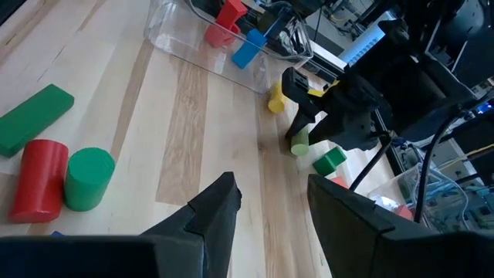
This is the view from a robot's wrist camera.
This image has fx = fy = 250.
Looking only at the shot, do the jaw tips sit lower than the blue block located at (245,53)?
yes
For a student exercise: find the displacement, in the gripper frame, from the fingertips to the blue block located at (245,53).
2.2 cm to the left, then 4.1 cm up, then 38.3 cm forward
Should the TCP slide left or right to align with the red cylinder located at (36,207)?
left
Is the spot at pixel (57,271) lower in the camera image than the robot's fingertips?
yes
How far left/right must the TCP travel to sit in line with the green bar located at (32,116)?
20.2 cm to the left
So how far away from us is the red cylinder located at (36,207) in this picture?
17.7 cm
